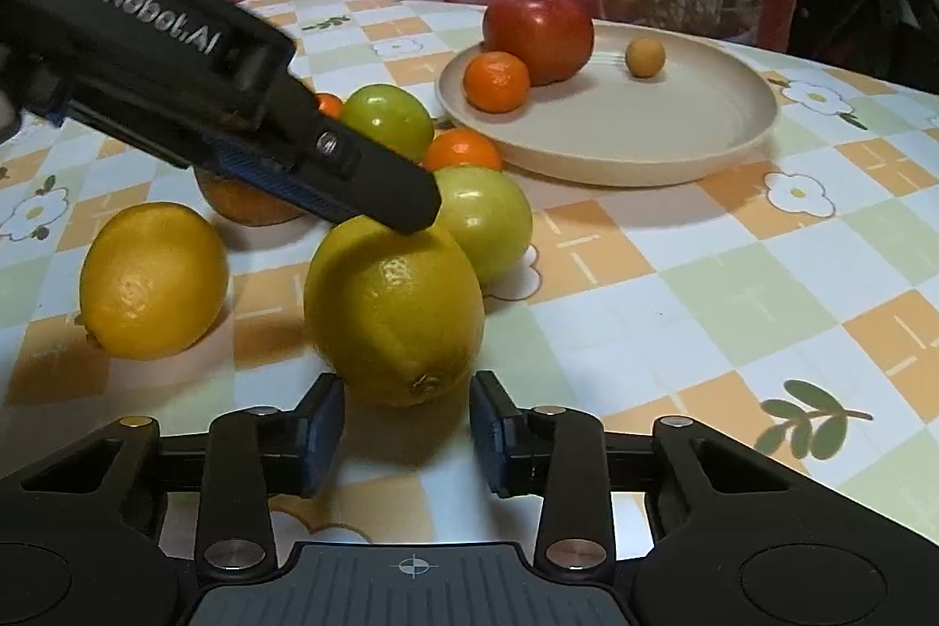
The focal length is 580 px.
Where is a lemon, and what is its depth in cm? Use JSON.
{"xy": [392, 307], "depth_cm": 13.8}
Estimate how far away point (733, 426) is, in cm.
15.8
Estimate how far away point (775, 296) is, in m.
0.198
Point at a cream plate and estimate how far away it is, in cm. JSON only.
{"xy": [603, 127], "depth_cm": 30.5}
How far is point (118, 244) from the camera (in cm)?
19.1
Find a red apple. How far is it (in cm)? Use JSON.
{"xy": [539, 26], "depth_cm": 31.7}
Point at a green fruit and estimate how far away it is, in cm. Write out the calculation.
Pixel: (487, 215)
Endpoints: (449, 166), (519, 261)
Size in the image = √((519 - 449)² + (261 - 166)²) = 118 px
Actual size ≈ 4.4 cm
Distance from the camera = focal length × actual size / size in the image = 580 × 4.4 / 118 = 21.6 cm
